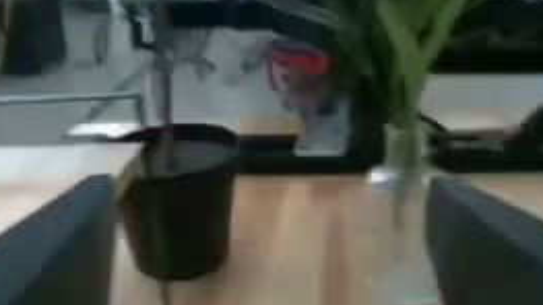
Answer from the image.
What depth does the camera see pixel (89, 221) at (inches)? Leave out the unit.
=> 3
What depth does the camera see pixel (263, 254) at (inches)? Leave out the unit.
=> 25
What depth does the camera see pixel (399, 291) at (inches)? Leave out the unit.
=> 21
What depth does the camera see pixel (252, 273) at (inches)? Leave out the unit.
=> 24
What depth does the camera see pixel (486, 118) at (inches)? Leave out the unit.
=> 32
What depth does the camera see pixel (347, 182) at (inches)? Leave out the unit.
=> 30
